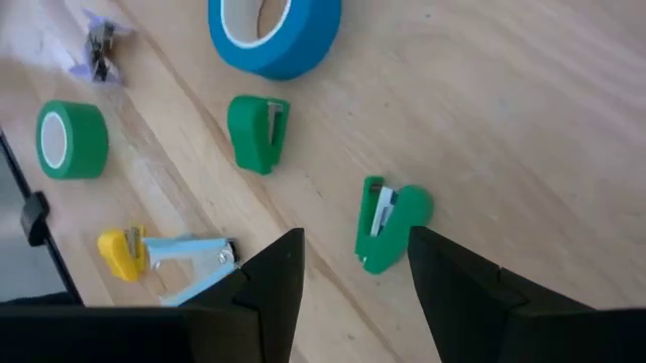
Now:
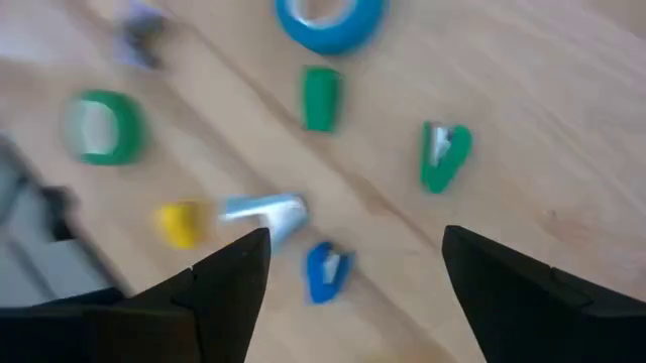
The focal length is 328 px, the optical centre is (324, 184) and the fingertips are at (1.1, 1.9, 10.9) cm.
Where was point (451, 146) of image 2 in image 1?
[395, 214]
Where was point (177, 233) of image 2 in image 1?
[118, 263]
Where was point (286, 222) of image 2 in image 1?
[211, 272]
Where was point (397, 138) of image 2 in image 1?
[341, 190]
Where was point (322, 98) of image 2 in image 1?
[252, 132]
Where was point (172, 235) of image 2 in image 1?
[115, 264]
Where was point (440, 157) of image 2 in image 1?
[381, 225]
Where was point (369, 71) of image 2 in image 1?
[317, 103]
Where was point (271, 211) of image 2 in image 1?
[198, 257]
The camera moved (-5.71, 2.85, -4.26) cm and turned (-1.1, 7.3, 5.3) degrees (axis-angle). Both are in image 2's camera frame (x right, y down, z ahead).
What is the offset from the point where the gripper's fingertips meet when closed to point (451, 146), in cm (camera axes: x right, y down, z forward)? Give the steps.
Match in image 1: (395, 214)
Lens distortion: small
Without the rotation = (395, 214) rotated by (1.1, -7.3, -5.3) degrees = (354, 203)
Shift in x = 354 - 451 = -97 px
Pixels from centre = 354 - 324 = 30 px
Depth = (focal length * move right - pixels from centre * move ahead) / shift = (328 * (-5.71) - 30 * (-4.26)) / (-97) = (-1872.88 - (-127.8)) / (-97) = -1745.08 / (-97) = 18.0 cm
Right of the camera = (x - centre x) * depth / focal length = (451 - 324) * 18.0 / 328 = 7.0 cm
Down from the camera = (y - centre y) * depth / focal length = (146 - 184) * 18.0 / 328 = -2.1 cm
From the fingertips = (right, down, depth) - fingertips = (7.0, -2.1, 18.0) - (1.1, 1.9, 10.9) = (5.9, -4.0, 7.1) cm
If I closed now, would that point be between the fingertips? no
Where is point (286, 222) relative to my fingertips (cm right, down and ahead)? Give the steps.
Match in image 1: (211, 272)
Lens distortion: small
Without the rotation = (211, 272) rotated by (1.1, -7.3, -5.3) degrees = (172, 282)
Shift in x = 172 - 286 = -114 px
Pixels from centre = 172 - 324 = -152 px
Depth = (focal length * move right - pixels from centre * move ahead) / shift = (328 * (-5.71) - (-152) * (-4.26)) / (-114) = (-1872.88 - 647.52) / (-114) = -2520.4 / (-114) = 22.1 cm
Right of the camera = (x - centre x) * depth / focal length = (286 - 324) * 22.1 / 328 = -2.6 cm
Down from the camera = (y - centre y) * depth / focal length = (222 - 184) * 22.1 / 328 = 2.6 cm
From the fingertips = (right, down, depth) - fingertips = (-2.6, 2.6, 22.1) - (1.1, 1.9, 10.9) = (-3.7, 0.7, 11.2) cm
If I closed now, would that point be between the fingertips? no
